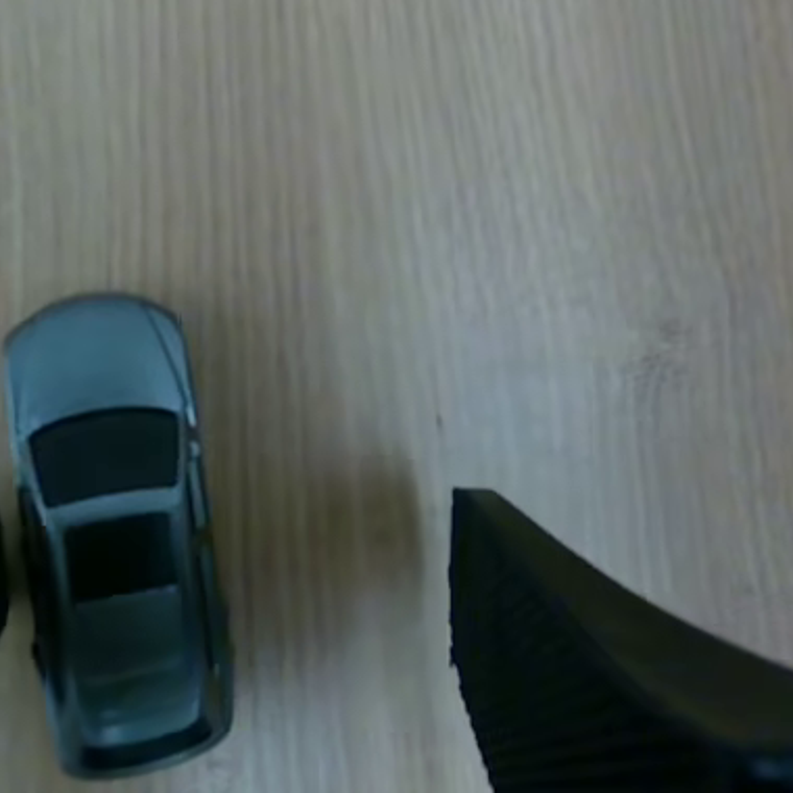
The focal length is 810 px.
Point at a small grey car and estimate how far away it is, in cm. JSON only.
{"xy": [115, 564], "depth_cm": 10.6}
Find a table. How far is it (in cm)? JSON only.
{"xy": [520, 107], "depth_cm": 14.4}
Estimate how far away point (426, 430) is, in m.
0.136
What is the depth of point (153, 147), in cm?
13.3
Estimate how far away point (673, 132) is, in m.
0.148
